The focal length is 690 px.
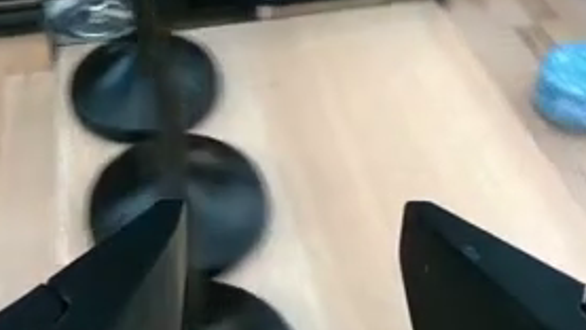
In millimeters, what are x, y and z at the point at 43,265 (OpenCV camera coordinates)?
(-154, 62, 415)

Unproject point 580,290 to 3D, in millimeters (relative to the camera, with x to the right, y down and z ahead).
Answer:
(31, 14, 80)

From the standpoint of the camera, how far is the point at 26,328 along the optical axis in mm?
64

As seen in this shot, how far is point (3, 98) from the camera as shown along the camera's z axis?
0.512m

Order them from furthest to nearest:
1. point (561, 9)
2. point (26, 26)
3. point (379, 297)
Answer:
point (561, 9) → point (26, 26) → point (379, 297)

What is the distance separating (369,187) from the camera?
0.472 meters

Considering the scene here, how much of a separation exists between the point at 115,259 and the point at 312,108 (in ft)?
1.452

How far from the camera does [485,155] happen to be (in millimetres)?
495

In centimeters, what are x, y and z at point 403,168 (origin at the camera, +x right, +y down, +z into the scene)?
(7.4, 0.1, 48.4)

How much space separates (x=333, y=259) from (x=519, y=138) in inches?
6.93

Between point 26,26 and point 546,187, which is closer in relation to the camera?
point 546,187

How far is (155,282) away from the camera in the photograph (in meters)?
0.080

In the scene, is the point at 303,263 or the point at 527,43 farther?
the point at 527,43

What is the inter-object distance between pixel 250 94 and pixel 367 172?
11.2 cm

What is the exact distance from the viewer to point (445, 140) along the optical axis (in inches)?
19.81

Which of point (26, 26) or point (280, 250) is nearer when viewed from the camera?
point (280, 250)

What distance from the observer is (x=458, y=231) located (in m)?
0.096

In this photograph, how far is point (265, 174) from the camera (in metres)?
0.474

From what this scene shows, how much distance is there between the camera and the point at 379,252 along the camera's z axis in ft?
1.430

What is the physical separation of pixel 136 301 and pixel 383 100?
1.542ft

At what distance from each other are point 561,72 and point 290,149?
0.657 ft

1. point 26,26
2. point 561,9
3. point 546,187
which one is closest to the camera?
point 546,187
